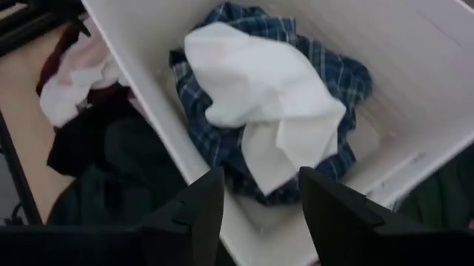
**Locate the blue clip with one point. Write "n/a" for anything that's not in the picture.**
n/a

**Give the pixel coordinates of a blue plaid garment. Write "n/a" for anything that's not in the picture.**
[337, 70]

